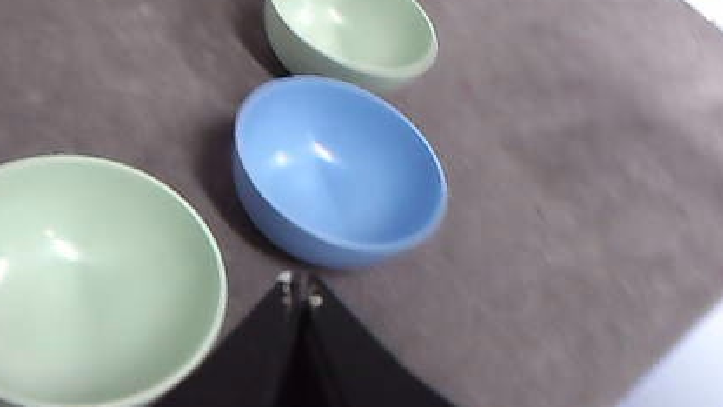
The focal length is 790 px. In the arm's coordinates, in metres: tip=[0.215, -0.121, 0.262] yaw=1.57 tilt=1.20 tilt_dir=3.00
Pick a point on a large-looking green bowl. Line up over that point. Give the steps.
Large-looking green bowl: at (70, 284)
Going straight down, the gripper lands: below the picture
Error right in the picture ≈ -0.041 m
Error up in the picture ≈ 0.171 m
Picture right, in the arm's axes = (cos(yaw), sin(yaw)) = (cos(1.57), sin(1.57)) = (0.001, 1.000)
Picture up, in the arm's axes = (-sin(yaw), cos(yaw)) = (-1.000, 0.001)
Move = error right · picture right + error up · picture up = -0.041 · (0.001, 1.000) + 0.171 · (-1.000, 0.001) = (-0.171, -0.041) m
Target = tip + move = (0.215, -0.121) + (-0.171, -0.041) = (0.044, -0.162) m
Length of the move = √((-0.171)² + (-0.041)²) = 0.176 m
Lined up to begin with (within 0.02 m)? 0.176 ≥ 0.02, so no
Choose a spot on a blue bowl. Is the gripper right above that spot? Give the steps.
Blue bowl: at (339, 169)
Going straight down, the gripper lands: below the picture
Error right in the picture ≈ 0.115 m
Error up in the picture ≈ 0.304 m
Picture right, in the arm's axes = (cos(yaw), sin(yaw)) = (cos(1.57), sin(1.57)) = (0.001, 1.000)
Picture up, in the arm's axes = (-sin(yaw), cos(yaw)) = (-1.000, 0.001)
Move = error right · picture right + error up · picture up = 0.115 · (0.001, 1.000) + 0.304 · (-1.000, 0.001) = (-0.304, 0.115) m
Target = tip + move = (0.215, -0.121) + (-0.304, 0.115) = (-0.089, -0.006) m
Length of the move = √((-0.304)² + 0.115²) = 0.325 m
Lined up (within 0.02 m)? 0.325 ≥ 0.02, so no
